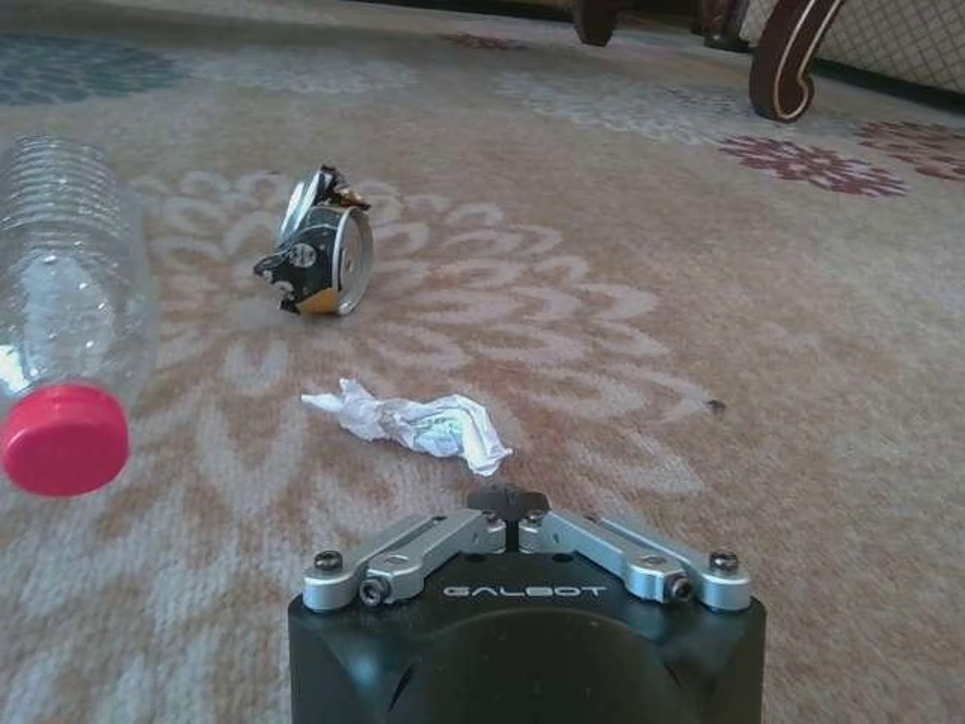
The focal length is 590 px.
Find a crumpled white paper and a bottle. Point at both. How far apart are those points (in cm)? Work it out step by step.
Crumpled white paper: pixel (410, 424), depth ≈ 23.2 cm
Bottle: pixel (70, 302), depth ≈ 20.0 cm
Gap across the image ≈ 12.2 cm
Depth gap = 23.2 - 20.0 = 3.2 cm
Distance = √(gap across the image² + depth gap²) = √(12.2² + 3.2²) = 12.6 cm
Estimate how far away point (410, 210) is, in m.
0.435
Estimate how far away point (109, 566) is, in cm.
17.7
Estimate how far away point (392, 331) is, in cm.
30.0
